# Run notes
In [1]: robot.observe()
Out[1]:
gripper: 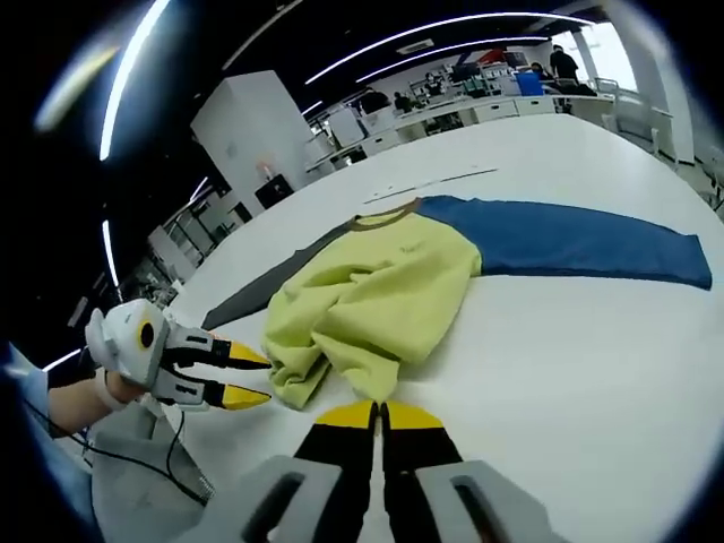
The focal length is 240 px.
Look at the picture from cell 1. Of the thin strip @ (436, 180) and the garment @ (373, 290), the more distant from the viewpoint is the thin strip.
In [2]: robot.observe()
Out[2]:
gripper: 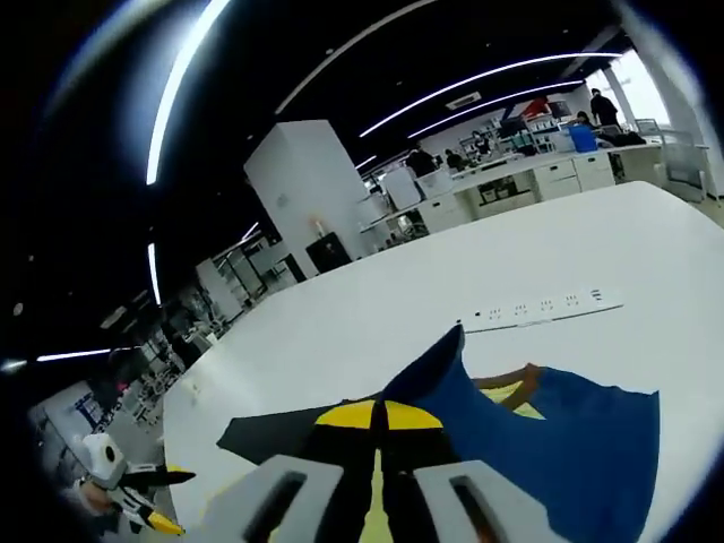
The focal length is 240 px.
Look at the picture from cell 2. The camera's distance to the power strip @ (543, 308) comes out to 28.1 centimetres.
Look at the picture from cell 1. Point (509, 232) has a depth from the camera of 23.1 centimetres.
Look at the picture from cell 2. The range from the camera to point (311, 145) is 247.2 centimetres.
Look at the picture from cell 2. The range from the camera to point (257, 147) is 246.6 centimetres.
